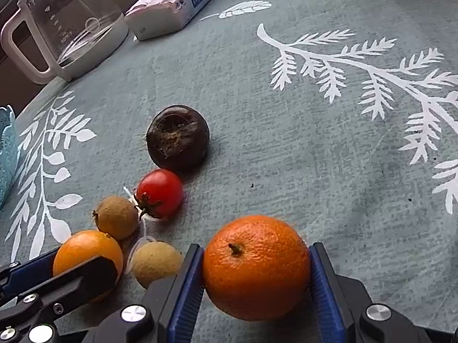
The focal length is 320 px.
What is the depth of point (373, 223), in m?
0.132
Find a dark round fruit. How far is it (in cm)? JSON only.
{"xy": [179, 133], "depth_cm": 19.3}
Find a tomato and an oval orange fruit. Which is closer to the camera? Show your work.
Tomato: at (159, 194), depth ~ 17.1 cm
Oval orange fruit: at (257, 272), depth ~ 10.0 cm
Comparison: 10.0 < 17.1
Closer to the camera: oval orange fruit
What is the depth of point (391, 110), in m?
0.166
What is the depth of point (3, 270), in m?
0.139
